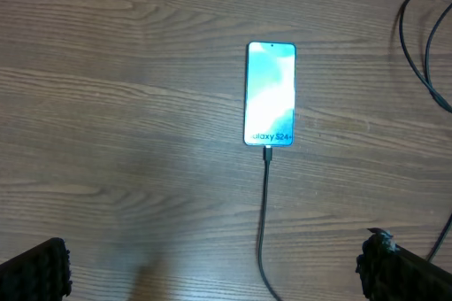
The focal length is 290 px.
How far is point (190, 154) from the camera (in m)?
0.438
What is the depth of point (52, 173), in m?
0.425
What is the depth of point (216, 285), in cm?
44.2
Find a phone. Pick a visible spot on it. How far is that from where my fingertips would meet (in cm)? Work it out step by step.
Where the fingertips would meet: pixel (203, 254), depth: about 9.5 cm
Phone: pixel (271, 56), depth: about 43.7 cm
Forward = object depth - fingertip depth = 43.7 - 9.5 = 34.2 cm
Right of the fingertips: about 10.0 cm
Down from the fingertips: about -18.1 cm
Total distance = sqrt(forward^2 + right^2 + down^2) = sqrt(34.2^2 + 10.0^2 + (-18.1)^2) = 40.0 cm
